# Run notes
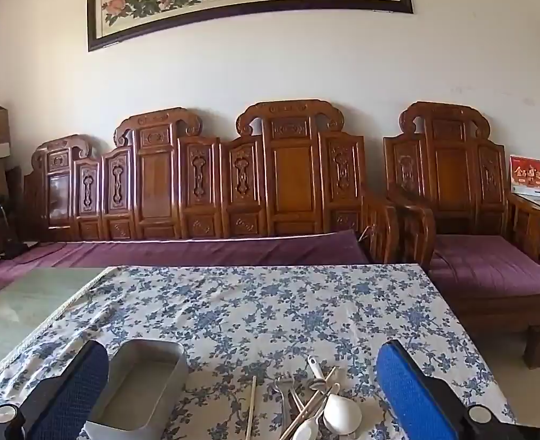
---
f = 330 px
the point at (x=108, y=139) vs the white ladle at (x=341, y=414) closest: The white ladle at (x=341, y=414).
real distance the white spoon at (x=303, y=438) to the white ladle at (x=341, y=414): 0.066 m.
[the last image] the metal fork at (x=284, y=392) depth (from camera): 0.468 m.
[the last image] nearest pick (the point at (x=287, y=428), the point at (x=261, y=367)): The point at (x=287, y=428).
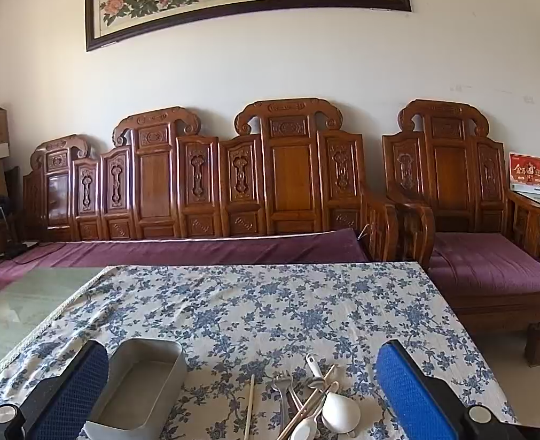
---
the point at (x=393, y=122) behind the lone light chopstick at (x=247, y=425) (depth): 1.128 m.
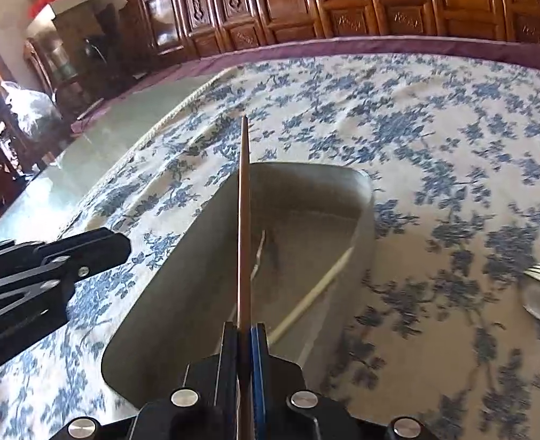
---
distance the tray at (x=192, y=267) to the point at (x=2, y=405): 0.273 m.
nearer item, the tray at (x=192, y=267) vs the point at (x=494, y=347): The point at (x=494, y=347).
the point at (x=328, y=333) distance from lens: 0.169 m.
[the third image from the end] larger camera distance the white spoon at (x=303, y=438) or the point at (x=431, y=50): The point at (x=431, y=50).
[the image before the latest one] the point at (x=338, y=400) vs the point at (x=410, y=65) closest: The point at (x=338, y=400).
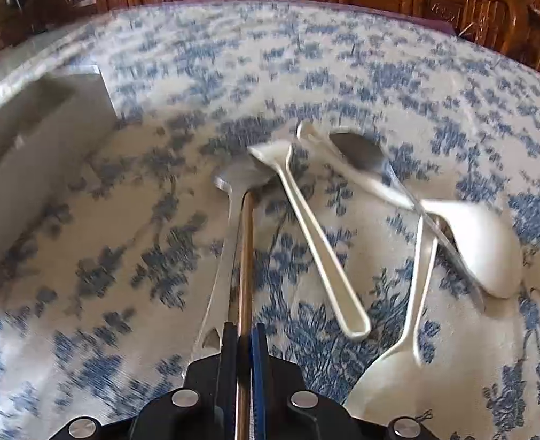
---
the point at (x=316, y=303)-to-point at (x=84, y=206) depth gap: 0.048 m.
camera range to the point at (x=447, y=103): 0.283 m.
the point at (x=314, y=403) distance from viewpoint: 0.073 m.
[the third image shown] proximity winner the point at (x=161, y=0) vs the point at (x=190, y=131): The point at (x=190, y=131).
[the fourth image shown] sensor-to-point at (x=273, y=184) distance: 0.206 m.
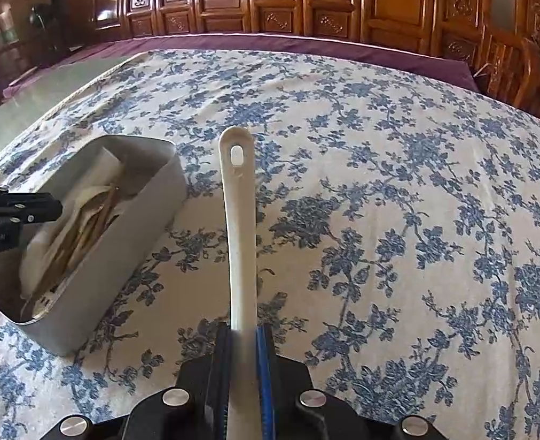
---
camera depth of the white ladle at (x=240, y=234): 0.138 m.
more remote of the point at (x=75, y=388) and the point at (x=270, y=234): The point at (x=270, y=234).
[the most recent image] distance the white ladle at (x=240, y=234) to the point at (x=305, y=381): 0.069 m.
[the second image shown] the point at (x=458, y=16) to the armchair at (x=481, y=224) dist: 1.130 m.
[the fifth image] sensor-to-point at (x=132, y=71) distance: 0.598 m.
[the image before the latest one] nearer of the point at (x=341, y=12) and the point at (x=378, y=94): The point at (x=378, y=94).
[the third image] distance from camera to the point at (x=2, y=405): 0.219 m.
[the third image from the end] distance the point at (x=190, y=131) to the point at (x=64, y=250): 0.391 m.
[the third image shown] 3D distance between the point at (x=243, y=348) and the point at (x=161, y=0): 1.845 m.
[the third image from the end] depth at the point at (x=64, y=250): 0.156 m.
